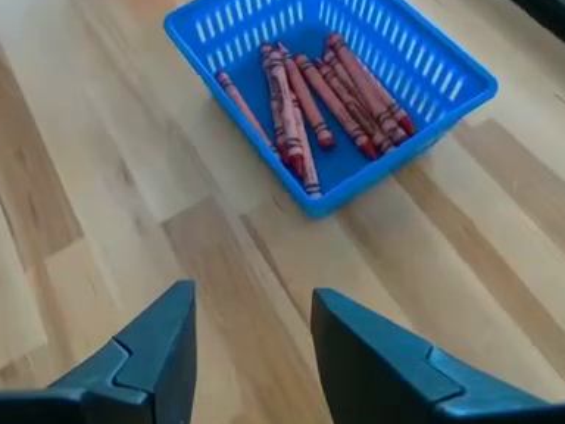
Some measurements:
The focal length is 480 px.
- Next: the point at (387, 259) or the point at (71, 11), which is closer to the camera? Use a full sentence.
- Between the point at (71, 11) and the point at (387, 259), the nearer to the camera turns out to be the point at (387, 259).
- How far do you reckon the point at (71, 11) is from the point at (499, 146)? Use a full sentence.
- Measured point to point, the point at (71, 11) and the point at (499, 146) are 32.6 cm apart.
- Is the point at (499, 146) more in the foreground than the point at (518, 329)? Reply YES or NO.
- NO.
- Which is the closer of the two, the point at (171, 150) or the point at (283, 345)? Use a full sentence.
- In the comparison between the point at (171, 150) and the point at (283, 345), the closer to the camera is the point at (283, 345).
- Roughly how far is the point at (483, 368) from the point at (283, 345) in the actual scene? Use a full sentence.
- A straight line from the point at (483, 368) to the point at (283, 345) would be 9.8 cm long.
